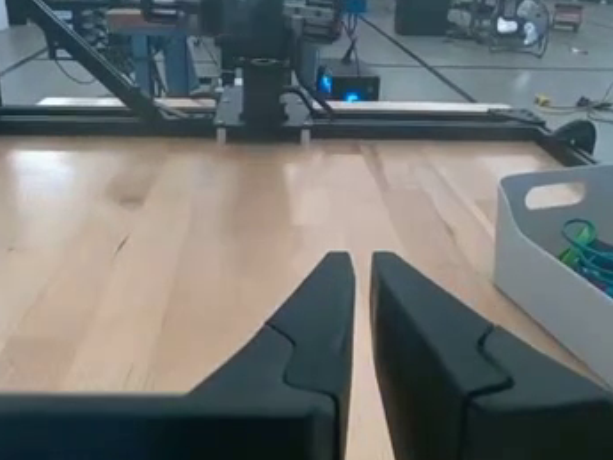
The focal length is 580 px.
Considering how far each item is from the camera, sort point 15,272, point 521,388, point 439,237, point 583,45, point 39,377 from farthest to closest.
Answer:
point 583,45 → point 439,237 → point 15,272 → point 39,377 → point 521,388

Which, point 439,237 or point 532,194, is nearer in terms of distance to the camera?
point 532,194

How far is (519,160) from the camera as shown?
0.715 meters

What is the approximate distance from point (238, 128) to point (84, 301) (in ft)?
1.253

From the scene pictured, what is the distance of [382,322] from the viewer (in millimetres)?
97

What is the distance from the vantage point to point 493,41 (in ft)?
13.283

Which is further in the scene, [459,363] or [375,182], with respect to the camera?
[375,182]

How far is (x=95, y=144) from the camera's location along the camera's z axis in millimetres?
717

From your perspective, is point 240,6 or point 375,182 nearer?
point 240,6

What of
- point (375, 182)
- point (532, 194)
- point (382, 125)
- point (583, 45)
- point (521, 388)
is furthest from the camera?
point (583, 45)

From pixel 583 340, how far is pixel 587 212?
0.147 m

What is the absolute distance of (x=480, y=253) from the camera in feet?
1.628

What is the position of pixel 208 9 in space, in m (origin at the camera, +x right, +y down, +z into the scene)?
(-0.089, -0.201, 0.513)

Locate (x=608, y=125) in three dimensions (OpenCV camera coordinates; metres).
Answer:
(1.745, -0.607, 3.298)

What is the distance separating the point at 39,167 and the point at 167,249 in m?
0.259

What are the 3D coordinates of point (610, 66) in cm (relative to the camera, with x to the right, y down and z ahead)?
(201.6, -108.5, 376.1)

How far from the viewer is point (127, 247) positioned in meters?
0.482

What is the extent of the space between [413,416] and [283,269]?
37.7 cm

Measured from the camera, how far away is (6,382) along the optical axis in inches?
13.11

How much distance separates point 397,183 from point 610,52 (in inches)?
157.98

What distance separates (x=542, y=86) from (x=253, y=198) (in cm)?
326.5

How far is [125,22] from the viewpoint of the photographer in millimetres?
1961

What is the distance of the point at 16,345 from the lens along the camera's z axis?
36.4 centimetres
